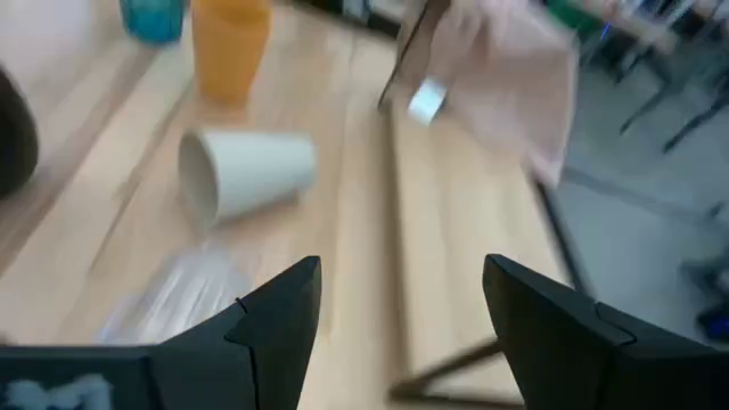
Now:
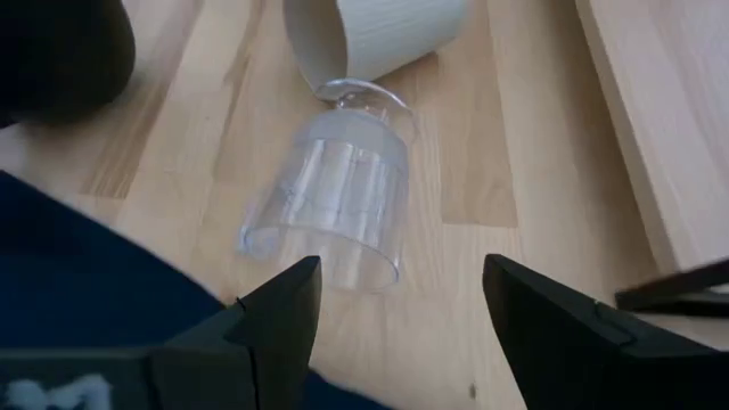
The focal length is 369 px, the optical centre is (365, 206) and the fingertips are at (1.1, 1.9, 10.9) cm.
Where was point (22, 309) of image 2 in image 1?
out of view
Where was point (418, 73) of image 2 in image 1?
[280, 210]
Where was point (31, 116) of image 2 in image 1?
out of view
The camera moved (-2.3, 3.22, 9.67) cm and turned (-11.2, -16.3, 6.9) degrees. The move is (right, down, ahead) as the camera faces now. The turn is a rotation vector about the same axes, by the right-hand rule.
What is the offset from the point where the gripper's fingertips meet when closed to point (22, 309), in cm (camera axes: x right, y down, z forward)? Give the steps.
Same point in image 1: out of view, so can't triangulate
Estimated depth ~ 16.1 cm
Right of the camera ~ -15.2 cm
Down from the camera ~ 4.5 cm
From the fingertips = (right, down, depth) - fingertips = (-15.2, 4.5, 16.1) - (1.1, 1.9, 10.9) = (-16.3, 2.6, 5.2) cm
Between the fingers? no
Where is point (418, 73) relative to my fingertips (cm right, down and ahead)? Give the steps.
Same point in image 1: (280, 210)
Lens distortion: small
Without the rotation = (280, 210) rotated by (11.2, 16.3, -6.9) degrees = (383, 141)
Shift in y = 141 - 73 = 68 px
Pixels from centre = 141 - 206 = -65 px
Depth = (focal length * move down - pixels from centre * move ahead) / shift = (369 * 3.22 - (-65) * 9.67) / 68 = (1188.18 - (-628.55)) / 68 = 1816.73 / 68 = 26.7 cm
Right of the camera = (x - centre x) * depth / focal length = (418 - 365) * 26.7 / 369 = 3.8 cm
Down from the camera = (y - centre y) * depth / focal length = (73 - 206) * 26.7 / 369 = -9.6 cm
From the fingertips = (right, down, depth) - fingertips = (3.8, -9.6, 26.7) - (1.1, 1.9, 10.9) = (2.7, -11.5, 15.8) cm
Between the fingers? no
